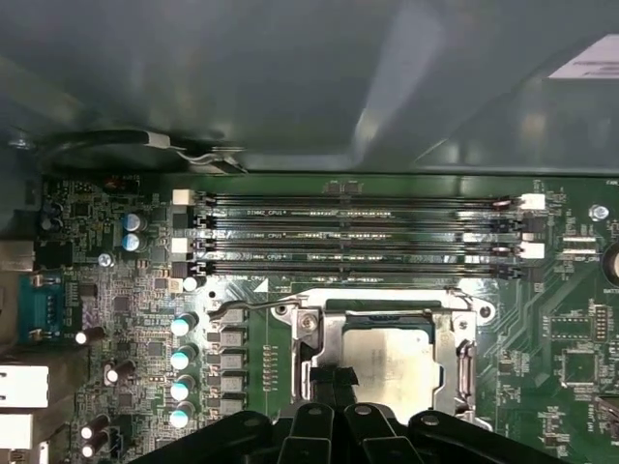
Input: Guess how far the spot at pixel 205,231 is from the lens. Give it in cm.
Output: 17.2 centimeters
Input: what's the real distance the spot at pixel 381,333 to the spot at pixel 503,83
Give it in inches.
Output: 4.7 inches
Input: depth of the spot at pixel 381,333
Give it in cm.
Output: 17.1 centimeters
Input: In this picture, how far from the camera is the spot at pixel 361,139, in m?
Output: 0.135 meters
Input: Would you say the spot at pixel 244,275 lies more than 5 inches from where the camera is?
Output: yes
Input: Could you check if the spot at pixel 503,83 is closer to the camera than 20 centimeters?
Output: yes
